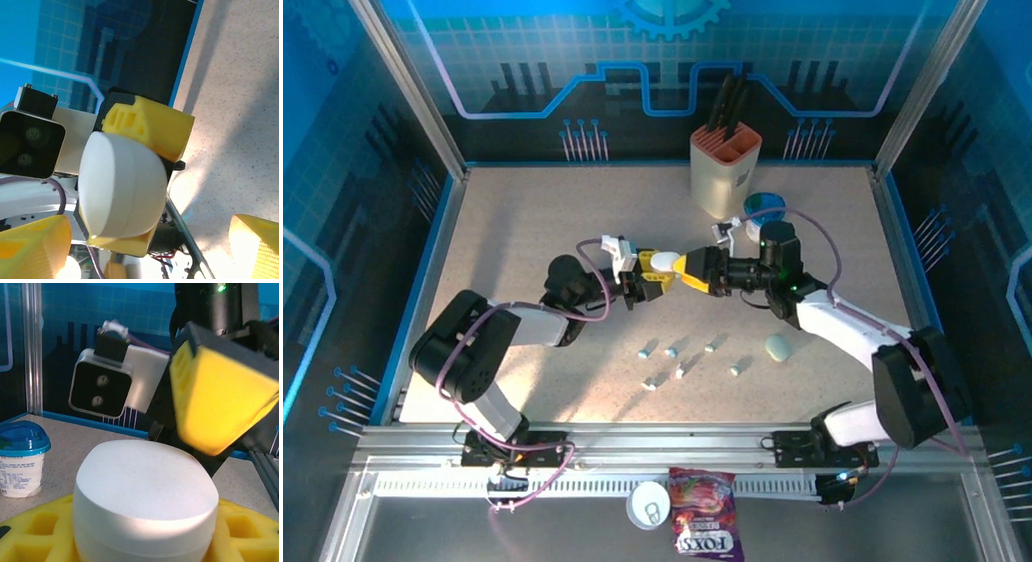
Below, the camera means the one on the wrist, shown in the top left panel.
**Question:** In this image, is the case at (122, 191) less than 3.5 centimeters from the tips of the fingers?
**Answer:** yes

